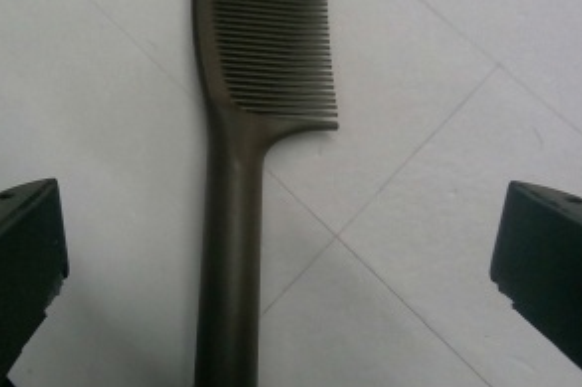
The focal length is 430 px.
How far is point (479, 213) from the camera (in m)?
0.15
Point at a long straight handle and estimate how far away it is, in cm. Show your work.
Pixel: (227, 316)
Edges: (202, 272), (260, 275)
Size in pixels = √((260 - 202)² + (275 - 272)²) = 58 px
Real size ≈ 1.8 cm
Depth = focal length × real size / size in pixels = 430 × 1.8 / 58 = 13.3 cm
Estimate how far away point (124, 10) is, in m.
0.17
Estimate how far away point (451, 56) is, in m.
0.16
